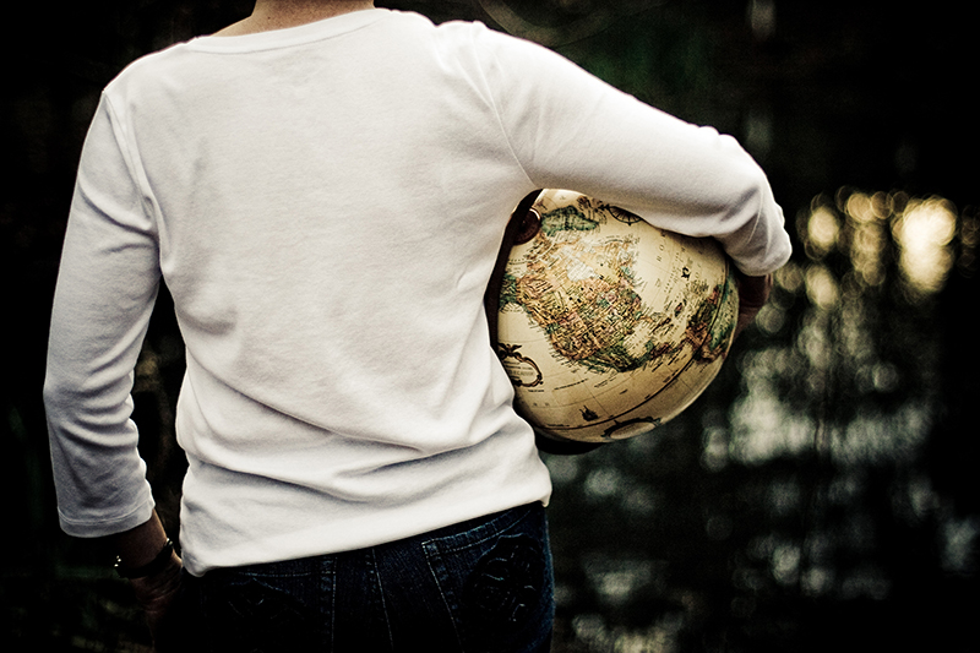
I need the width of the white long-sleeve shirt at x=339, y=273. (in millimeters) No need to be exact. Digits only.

475

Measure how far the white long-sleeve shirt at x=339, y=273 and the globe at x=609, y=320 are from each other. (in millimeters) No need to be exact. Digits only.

305

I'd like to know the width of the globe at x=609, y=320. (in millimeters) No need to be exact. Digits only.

256

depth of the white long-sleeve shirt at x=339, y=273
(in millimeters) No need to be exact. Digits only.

812

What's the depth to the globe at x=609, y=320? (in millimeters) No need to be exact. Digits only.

982

